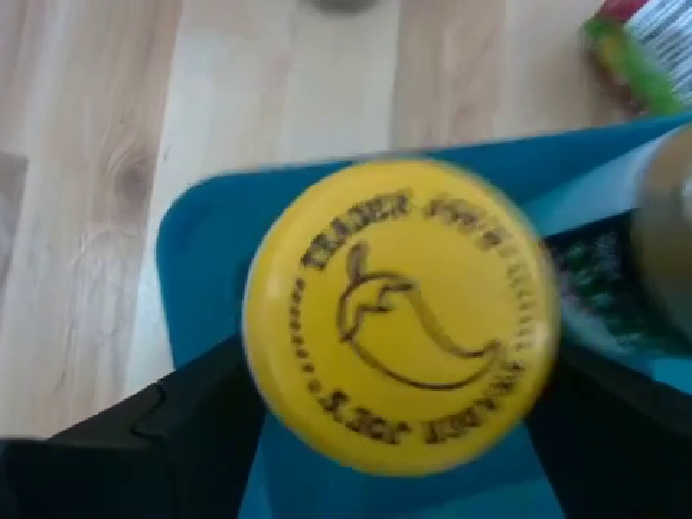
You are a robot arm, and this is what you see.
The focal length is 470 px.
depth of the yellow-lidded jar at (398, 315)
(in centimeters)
Roughly 7.0 cm
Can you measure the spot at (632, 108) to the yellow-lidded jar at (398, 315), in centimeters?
Roughly 19.2 cm
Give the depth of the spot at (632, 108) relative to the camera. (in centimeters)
Roughly 20.2 cm
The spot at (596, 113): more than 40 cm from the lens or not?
No
